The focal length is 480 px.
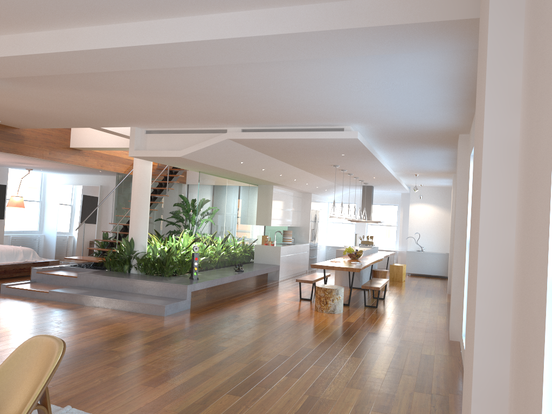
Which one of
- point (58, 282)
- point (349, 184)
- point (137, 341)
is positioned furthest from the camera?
point (349, 184)

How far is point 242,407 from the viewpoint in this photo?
3644 millimetres

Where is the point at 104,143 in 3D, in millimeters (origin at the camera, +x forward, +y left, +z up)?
(8670, 3104, 1158)

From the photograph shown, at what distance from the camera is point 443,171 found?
1041 cm

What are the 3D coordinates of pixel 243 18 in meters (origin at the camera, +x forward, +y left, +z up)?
(3.13, 0.21, 1.23)

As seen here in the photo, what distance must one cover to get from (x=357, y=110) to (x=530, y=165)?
389 centimetres

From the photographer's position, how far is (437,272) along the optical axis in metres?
14.1

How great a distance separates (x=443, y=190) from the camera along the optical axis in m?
14.5

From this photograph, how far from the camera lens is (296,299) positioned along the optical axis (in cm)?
881

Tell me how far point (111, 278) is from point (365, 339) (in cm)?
420

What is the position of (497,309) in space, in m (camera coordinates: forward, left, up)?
(1.80, -0.83, -0.39)

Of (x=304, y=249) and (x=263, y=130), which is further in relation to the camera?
(x=304, y=249)

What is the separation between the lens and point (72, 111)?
6261 mm

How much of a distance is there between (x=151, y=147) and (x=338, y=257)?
191 inches

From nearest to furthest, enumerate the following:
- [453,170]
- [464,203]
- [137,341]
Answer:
[137,341], [464,203], [453,170]

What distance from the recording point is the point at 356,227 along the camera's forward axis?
15903mm

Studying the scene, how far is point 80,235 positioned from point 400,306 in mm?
8461

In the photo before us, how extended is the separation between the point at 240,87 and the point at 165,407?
2906 mm

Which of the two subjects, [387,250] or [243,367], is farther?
[387,250]

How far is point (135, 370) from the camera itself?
4.37m

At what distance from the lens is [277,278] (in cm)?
1137

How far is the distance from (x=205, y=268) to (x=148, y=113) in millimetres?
3984

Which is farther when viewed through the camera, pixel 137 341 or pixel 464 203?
pixel 464 203
